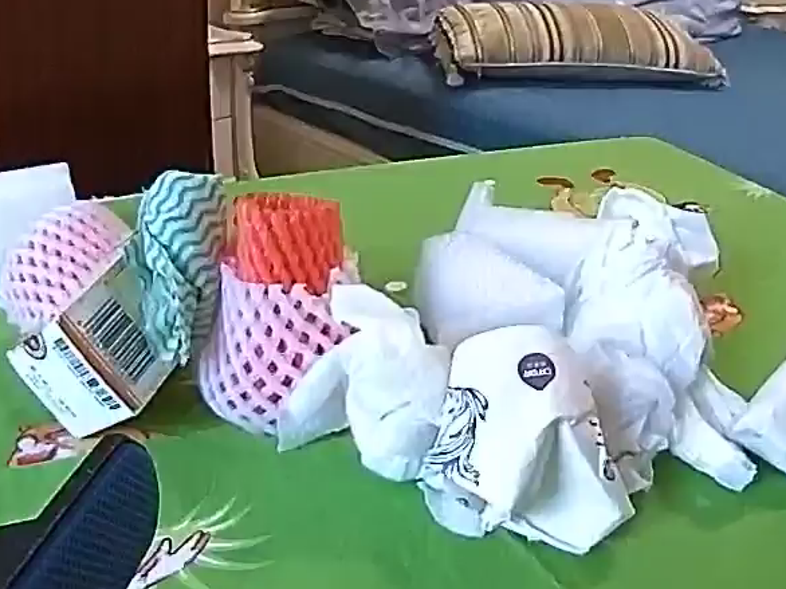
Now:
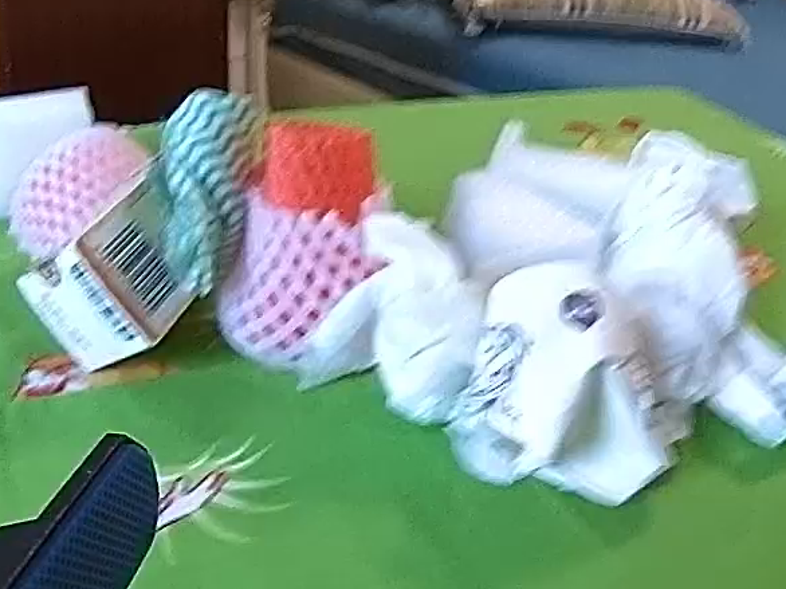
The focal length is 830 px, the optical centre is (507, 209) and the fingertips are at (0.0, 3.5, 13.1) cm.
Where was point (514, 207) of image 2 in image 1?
[479, 269]
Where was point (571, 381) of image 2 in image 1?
[529, 439]
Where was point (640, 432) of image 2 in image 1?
[600, 484]
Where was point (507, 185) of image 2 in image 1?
[473, 247]
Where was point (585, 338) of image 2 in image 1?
[541, 398]
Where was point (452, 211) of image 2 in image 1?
[421, 274]
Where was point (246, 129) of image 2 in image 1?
[216, 206]
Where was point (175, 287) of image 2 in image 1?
[155, 358]
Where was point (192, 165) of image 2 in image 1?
[166, 241]
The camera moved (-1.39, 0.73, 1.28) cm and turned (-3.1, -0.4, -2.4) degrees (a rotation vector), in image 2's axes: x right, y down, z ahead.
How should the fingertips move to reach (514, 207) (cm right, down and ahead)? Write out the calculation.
Match in image 1: (479, 269)
Lens distortion: small
Corrected for the turn = (479, 269) rotated by (3.1, 0.4, 2.4) degrees = (483, 223)
Shift in x = 483 - 514 = -31 px
Pixels from centre = 483 - 507 = -24 px
Depth = (focal length · move right - pixels from centre · move ahead) / shift = (830 · (-1.39) - (-24) · 1.28) / (-31) = (-1153.7 - (-30.72)) / (-31) = -1122.98 / (-31) = 36.2 cm
Right of the camera = (x - centre x) · depth / focal length = (514 - 507) · 36.2 / 830 = 0.3 cm
Down from the camera = (y - centre y) · depth / focal length = (207 - 209) · 36.2 / 830 = -0.1 cm
Offset = (right, down, depth) - fingertips = (0.3, -0.1, 36.2) - (0.0, 3.5, 13.1) = (0.3, -3.6, 23.1) cm
If I closed now, would that point be between the fingertips? no
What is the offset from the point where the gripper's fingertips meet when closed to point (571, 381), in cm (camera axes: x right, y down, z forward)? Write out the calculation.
Match in image 1: (529, 439)
Lens distortion: small
Corrected for the turn = (529, 439) rotated by (3.1, 0.4, 2.4) degrees = (526, 392)
Shift in x = 526 - 571 = -45 px
Pixels from centre = 526 - 507 = 19 px
Depth = (focal length · move right - pixels from centre · move ahead) / shift = (830 · (-1.39) - 19 · 1.28) / (-45) = (-1153.7 - 24.32) / (-45) = -1178.02 / (-45) = 26.2 cm
Right of the camera = (x - centre x) · depth / focal length = (571 - 507) · 26.2 / 830 = 2.0 cm
Down from the camera = (y - centre y) · depth / focal length = (381 - 209) · 26.2 / 830 = 5.4 cm
Offset = (right, down, depth) - fingertips = (2.0, 5.4, 26.2) - (0.0, 3.5, 13.1) = (2.0, 1.9, 13.1) cm
If I closed now, would that point be between the fingertips? no
